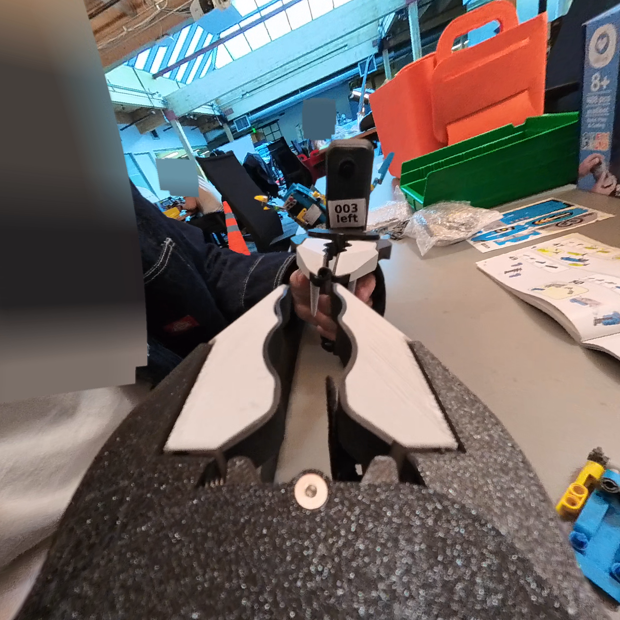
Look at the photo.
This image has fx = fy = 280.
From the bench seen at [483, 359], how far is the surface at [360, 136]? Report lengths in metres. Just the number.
2.489
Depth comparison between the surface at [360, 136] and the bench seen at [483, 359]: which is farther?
surface at [360, 136]
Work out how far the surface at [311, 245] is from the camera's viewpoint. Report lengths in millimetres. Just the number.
219
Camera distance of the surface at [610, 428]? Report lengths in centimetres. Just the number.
17.8
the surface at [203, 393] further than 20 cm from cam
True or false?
false
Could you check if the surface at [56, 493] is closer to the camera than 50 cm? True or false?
true
